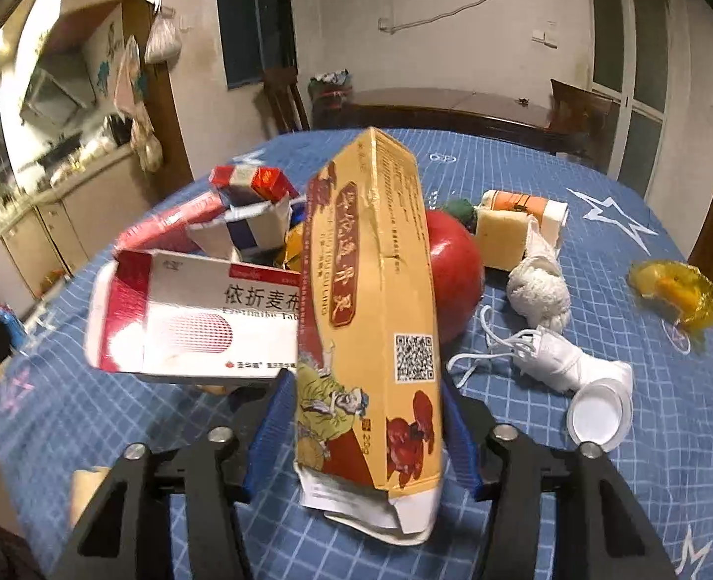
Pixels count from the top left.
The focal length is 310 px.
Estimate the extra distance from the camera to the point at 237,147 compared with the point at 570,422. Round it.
~1.27 m
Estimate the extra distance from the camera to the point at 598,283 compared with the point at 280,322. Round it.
~0.06 m
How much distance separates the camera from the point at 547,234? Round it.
~0.22 m
